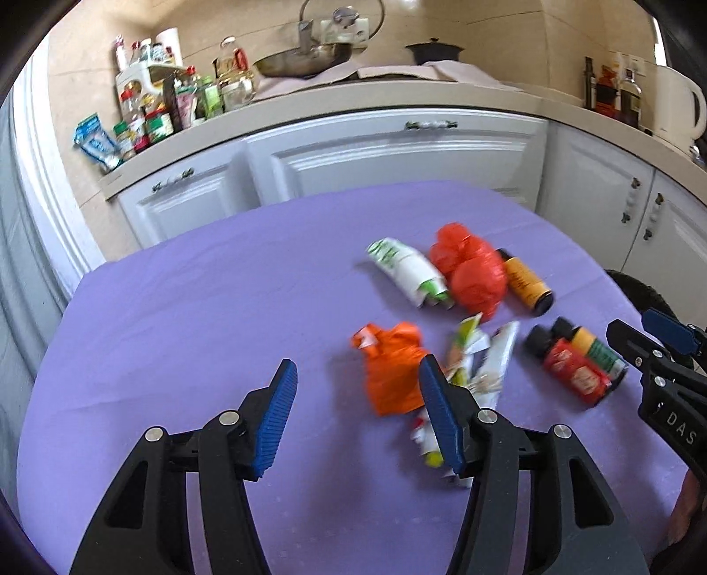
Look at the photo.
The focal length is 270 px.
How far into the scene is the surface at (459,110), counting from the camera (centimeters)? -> About 46.9 cm from the camera.
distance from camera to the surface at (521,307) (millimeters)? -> Depth: 187 mm.
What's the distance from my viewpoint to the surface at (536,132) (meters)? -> 0.503 m, roughly.
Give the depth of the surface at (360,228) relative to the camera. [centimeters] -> I'd say 29.7 cm.
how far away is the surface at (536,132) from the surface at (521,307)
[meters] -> About 0.649 m, straight-line.
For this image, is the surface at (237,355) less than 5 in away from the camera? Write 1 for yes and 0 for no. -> 0
